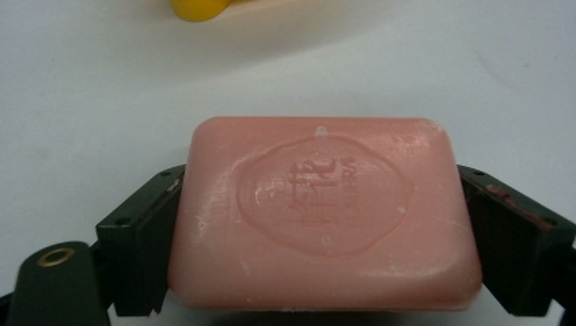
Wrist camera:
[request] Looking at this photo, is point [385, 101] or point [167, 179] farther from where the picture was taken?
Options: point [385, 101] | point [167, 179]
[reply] point [385, 101]
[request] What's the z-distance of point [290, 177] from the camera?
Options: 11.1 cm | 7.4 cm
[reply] 7.4 cm
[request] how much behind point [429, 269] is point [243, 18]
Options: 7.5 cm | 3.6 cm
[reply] 7.5 cm
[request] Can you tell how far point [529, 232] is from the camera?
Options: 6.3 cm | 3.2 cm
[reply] 6.3 cm
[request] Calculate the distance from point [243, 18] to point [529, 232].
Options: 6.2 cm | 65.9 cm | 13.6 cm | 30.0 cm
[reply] 13.6 cm
